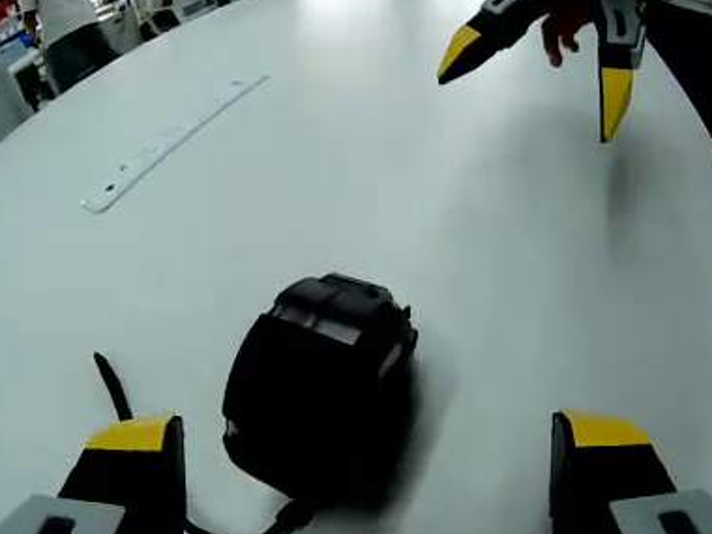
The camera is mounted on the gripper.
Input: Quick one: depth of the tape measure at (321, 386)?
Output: 11.4 centimetres
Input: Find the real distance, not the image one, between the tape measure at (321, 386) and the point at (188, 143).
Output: 36.4 centimetres
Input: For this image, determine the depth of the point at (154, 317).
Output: 24.0 centimetres
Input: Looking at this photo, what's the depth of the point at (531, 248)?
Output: 23.9 centimetres
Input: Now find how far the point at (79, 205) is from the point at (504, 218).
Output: 40.7 centimetres
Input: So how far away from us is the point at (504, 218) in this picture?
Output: 26.0 centimetres
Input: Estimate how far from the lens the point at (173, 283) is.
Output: 25.8 centimetres
